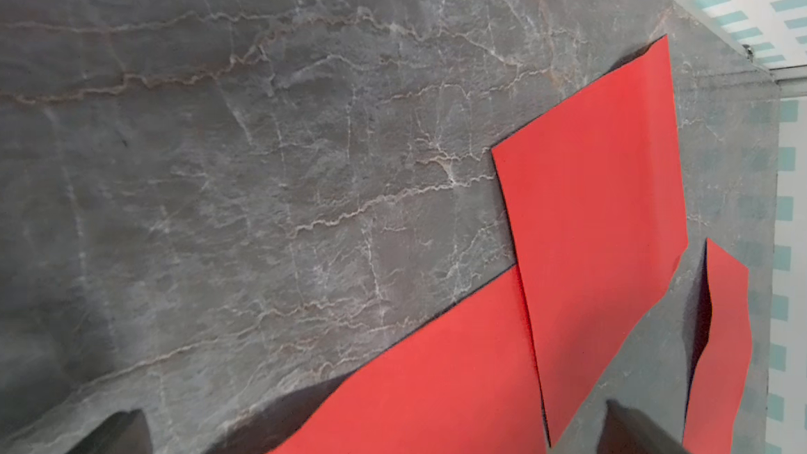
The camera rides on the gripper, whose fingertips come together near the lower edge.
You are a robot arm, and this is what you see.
Depth-wise, along the approach, the wall-side red paper at pixel 590,164 lies in front of the fingers by 158 millimetres.
In the left-right direction, the wall-side red paper at pixel 590,164 is displaced from the claw by 116 millimetres right.
